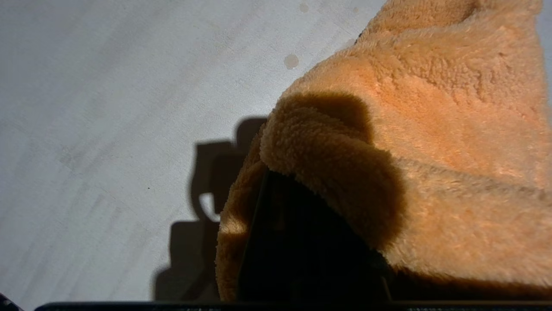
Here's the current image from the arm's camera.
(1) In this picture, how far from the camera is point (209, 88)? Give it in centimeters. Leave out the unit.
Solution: 13.0
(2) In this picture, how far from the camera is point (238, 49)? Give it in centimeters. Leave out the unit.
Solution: 12.9
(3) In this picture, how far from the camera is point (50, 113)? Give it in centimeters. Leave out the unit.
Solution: 13.3
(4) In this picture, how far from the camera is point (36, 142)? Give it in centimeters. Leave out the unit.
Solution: 13.4
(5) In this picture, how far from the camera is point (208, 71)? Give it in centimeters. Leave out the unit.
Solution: 12.9
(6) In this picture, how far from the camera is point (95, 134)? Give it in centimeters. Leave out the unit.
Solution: 13.2
